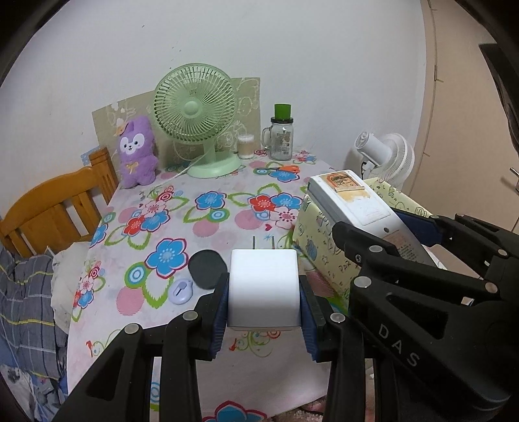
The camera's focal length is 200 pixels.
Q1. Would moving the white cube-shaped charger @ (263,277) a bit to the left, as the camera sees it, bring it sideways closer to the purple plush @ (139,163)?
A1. yes

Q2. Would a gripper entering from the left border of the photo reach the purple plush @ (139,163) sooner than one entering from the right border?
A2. yes

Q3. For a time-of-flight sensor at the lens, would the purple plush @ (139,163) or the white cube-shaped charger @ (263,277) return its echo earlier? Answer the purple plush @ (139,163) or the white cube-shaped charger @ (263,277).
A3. the white cube-shaped charger

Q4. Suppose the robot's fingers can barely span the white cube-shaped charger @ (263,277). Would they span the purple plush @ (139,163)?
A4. no

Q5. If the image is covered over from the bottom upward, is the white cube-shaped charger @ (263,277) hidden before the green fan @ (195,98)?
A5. yes

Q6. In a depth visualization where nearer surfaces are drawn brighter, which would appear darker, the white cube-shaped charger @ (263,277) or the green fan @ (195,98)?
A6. the green fan

